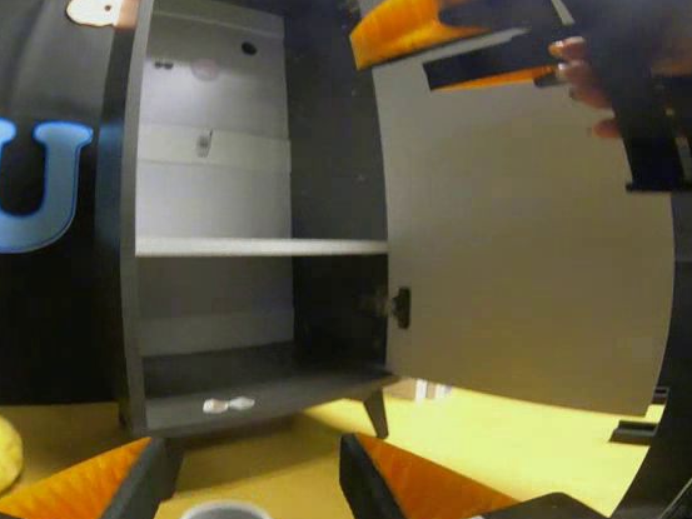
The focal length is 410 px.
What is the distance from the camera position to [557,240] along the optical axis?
378 millimetres

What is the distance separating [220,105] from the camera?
671 mm

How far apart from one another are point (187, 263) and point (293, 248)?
0.884 ft

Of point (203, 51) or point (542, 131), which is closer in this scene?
point (542, 131)

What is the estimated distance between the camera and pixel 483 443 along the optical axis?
535mm

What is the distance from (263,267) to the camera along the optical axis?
2.274ft

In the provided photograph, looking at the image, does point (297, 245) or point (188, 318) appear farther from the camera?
point (188, 318)

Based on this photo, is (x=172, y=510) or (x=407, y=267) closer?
(x=172, y=510)

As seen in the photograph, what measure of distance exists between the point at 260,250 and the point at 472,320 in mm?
263

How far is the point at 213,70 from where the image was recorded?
66.0 centimetres

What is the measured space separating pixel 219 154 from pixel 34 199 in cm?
37.3

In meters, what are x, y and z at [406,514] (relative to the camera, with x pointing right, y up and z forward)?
(0.022, -0.079, 0.090)

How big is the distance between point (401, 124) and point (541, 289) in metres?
0.30

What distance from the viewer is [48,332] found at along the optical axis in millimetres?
580

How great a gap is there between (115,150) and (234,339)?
1.434 feet

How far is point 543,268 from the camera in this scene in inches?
15.39

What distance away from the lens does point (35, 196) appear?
57.1cm

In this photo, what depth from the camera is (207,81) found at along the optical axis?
65.4 cm

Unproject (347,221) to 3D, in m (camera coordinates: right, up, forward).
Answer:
(0.003, 0.068, 0.638)

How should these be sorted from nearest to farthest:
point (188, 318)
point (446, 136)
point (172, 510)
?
point (172, 510) < point (446, 136) < point (188, 318)

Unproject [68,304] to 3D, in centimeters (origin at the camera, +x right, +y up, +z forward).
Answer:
(-51.3, -10.1, 61.3)

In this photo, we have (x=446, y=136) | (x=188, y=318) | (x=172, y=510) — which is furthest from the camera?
(x=188, y=318)

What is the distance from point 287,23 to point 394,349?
2.553ft
